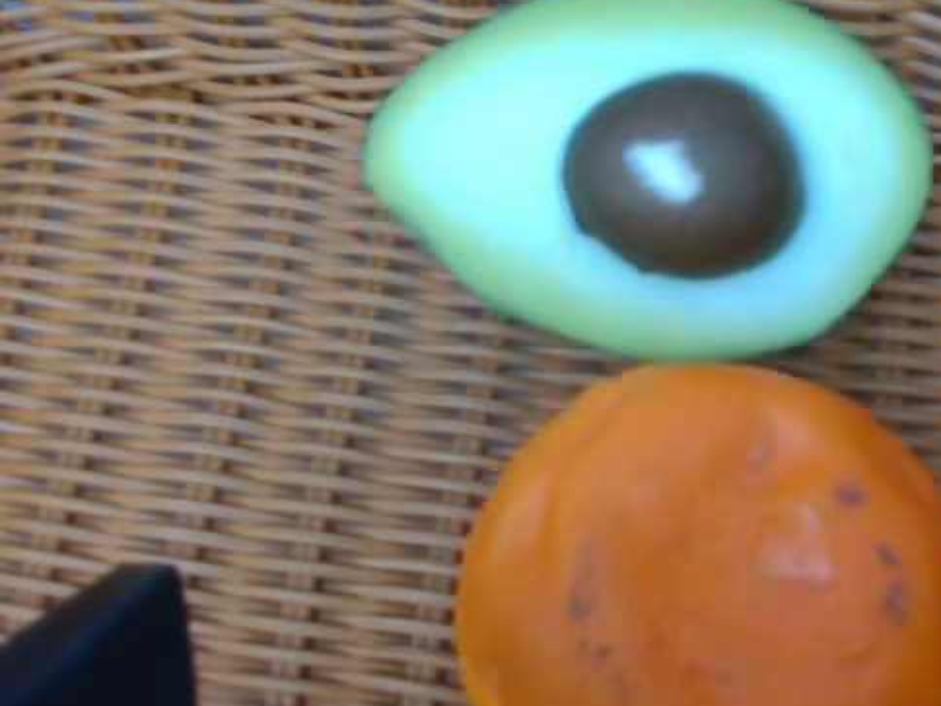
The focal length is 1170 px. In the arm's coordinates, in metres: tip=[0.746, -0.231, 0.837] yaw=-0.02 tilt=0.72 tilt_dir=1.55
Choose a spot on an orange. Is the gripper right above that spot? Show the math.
Orange: pixel (720, 578)
Spot straight below the gripper: (657, 646)
Gap right in the picture: about 0.008 m
Gap up in the picture: about 0.008 m
Picture right, in the arm's axes = (cos(yaw), sin(yaw)) = (cos(-0.02), sin(-0.02)) = (1.000, -0.020)
Picture up, in the arm's axes = (-sin(yaw), cos(yaw)) = (0.020, 1.000)
Move = gap right * picture right + gap up * picture up = 0.008 * (1.000, -0.020) + 0.008 * (0.020, 1.000) = (0.008, 0.008) m
Goal = tip + move = (0.746, -0.231) + (0.008, 0.008) = (0.754, -0.223) m
Length of the move = sqrt(0.008^2 + 0.008^2) = 0.011 m
Lined up (within 0.02 m)? 0.011 < 0.02, so yes
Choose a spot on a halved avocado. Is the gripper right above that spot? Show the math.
Halved avocado: pixel (652, 162)
Spot straight below the gripper: (657, 646)
Gap right in the picture: about 0.001 m
Gap up in the picture: about 0.070 m
Picture right, in the arm's axes = (cos(yaw), sin(yaw)) = (cos(-0.02), sin(-0.02)) = (1.000, -0.020)
Picture up, in the arm's axes = (-sin(yaw), cos(yaw)) = (0.020, 1.000)
Move = gap right * picture right + gap up * picture up = 0.001 * (1.000, -0.020) + 0.070 * (0.020, 1.000) = (0.002, 0.070) m
Goal = tip + move = (0.746, -0.231) + (0.002, 0.070) = (0.748, -0.161) m
Length of the move = sqrt(0.002^2 + 0.070^2) = 0.070 m
Lined up (within 0.02 m)? 0.070 >= 0.02, so no
